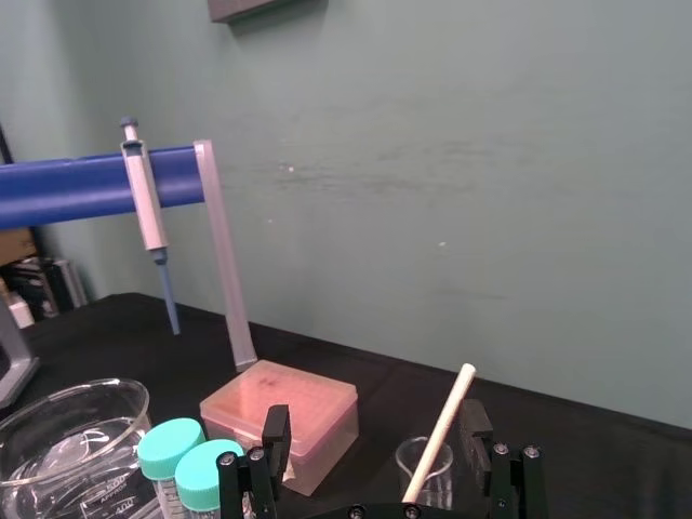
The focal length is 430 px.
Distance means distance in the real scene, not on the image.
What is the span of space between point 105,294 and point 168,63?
3.078 feet

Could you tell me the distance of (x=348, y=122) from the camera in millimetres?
763

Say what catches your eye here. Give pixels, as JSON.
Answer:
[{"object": "thermometer", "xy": [440, 429]}]

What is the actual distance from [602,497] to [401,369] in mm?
230

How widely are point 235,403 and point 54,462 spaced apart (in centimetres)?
13.4

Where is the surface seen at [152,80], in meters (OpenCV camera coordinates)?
(-0.472, -0.446, 1.011)

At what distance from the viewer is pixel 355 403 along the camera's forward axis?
1.234 feet

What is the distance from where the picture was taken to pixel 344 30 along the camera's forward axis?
711 millimetres

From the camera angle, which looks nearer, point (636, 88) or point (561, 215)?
point (636, 88)

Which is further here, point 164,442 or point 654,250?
point 654,250

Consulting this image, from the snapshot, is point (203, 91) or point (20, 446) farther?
point (203, 91)

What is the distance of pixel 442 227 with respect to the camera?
0.73 metres

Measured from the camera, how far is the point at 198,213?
1.09 meters

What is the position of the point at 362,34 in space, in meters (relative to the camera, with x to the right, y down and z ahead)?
(0.021, -0.382, 0.695)

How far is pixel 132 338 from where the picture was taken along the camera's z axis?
0.64 m

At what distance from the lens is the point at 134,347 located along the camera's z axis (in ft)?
2.01

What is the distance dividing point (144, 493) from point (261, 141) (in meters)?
0.75

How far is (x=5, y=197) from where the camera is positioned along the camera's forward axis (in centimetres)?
44.2
